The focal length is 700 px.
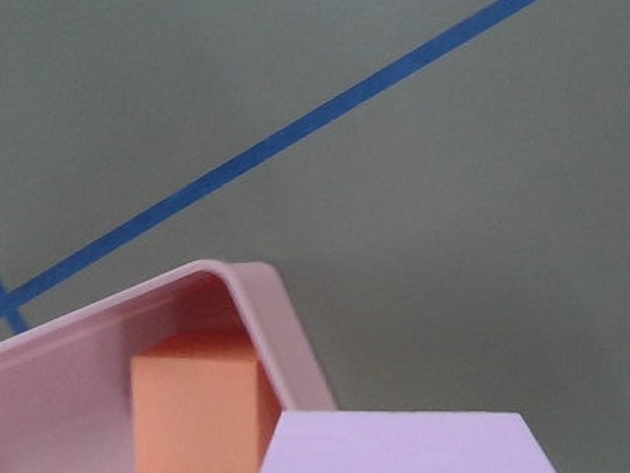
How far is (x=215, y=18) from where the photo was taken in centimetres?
38.1

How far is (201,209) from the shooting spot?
389 mm

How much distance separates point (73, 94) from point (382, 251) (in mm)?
193

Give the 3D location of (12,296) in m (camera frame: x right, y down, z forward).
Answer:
(-0.175, 0.035, 0.411)

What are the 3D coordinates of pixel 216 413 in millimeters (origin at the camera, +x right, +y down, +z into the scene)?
(-46, 84, 330)

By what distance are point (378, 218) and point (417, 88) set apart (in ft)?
0.234

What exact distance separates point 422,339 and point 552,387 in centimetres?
7.3

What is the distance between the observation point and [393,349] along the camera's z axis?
0.376 meters

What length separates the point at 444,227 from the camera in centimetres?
36.8

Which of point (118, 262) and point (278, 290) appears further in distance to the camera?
point (118, 262)

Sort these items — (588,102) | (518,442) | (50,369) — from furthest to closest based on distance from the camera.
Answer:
(50,369), (588,102), (518,442)

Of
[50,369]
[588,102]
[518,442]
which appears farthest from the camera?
[50,369]

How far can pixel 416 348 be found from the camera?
1.228 feet

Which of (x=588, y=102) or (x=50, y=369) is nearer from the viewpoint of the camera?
(x=588, y=102)

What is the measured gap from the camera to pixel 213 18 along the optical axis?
38.1cm

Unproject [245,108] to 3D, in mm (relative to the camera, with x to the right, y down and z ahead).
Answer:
(-37, -69, 381)

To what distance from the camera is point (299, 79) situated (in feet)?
1.232

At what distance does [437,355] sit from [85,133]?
23.0cm

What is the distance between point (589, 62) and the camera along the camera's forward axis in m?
0.350

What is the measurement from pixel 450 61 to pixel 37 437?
12.52 inches

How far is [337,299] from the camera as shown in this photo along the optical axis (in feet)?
1.246

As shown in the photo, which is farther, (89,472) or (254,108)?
(89,472)

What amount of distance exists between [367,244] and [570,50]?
0.143 metres
